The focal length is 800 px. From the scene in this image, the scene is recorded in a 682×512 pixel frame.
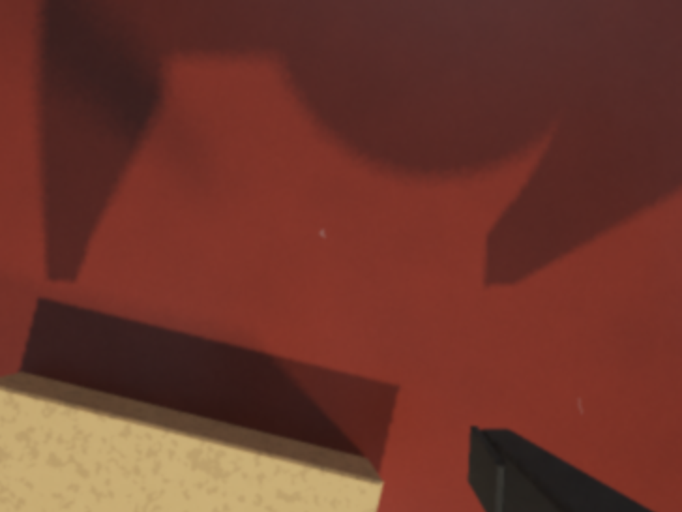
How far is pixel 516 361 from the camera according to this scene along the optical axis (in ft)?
0.724

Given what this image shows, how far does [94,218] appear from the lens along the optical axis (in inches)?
8.41

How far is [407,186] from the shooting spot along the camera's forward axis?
222 millimetres

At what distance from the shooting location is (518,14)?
228 mm

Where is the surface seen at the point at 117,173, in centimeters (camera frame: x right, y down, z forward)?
(-6.1, -2.3, 21.5)

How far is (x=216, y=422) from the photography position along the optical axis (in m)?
0.208

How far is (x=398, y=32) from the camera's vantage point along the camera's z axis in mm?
225

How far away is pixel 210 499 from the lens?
0.180 m

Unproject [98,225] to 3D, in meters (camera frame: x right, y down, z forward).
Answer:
(-0.066, -0.008, 0.214)

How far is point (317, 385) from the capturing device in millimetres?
216

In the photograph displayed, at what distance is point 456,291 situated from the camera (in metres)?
0.221
